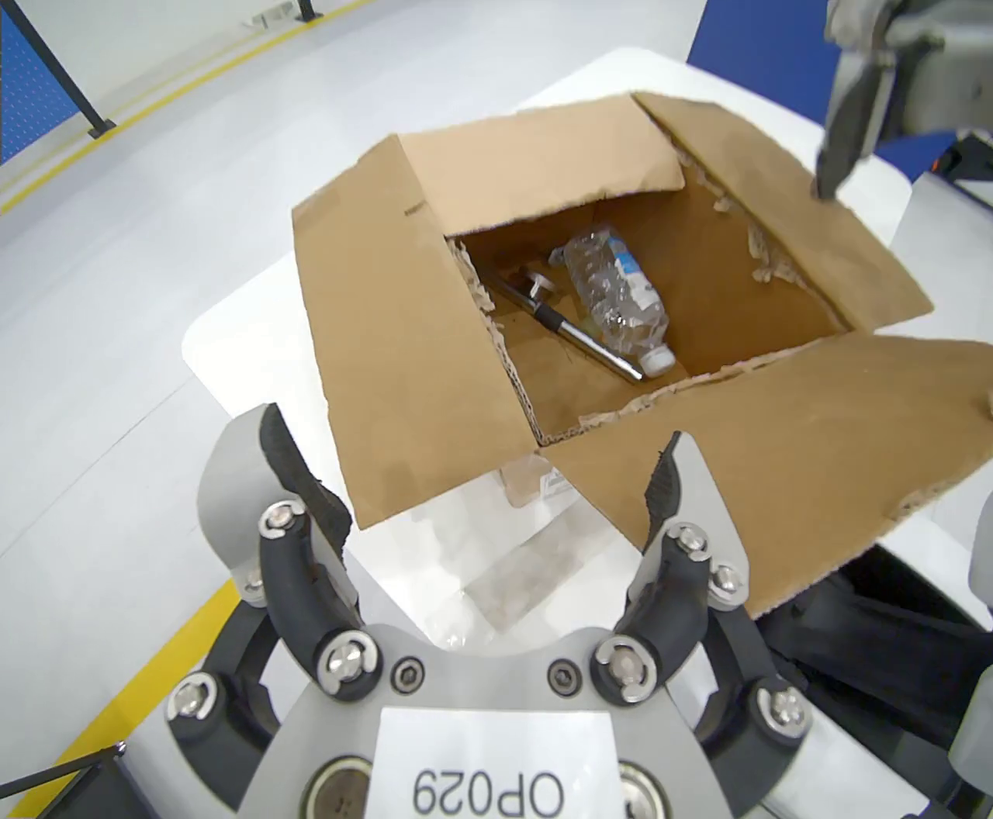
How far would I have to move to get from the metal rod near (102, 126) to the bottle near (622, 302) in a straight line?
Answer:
~2.804m.
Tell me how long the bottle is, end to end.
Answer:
~0.181m.
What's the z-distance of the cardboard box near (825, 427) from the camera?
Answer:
~0.184m.
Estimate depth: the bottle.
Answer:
~0.390m.
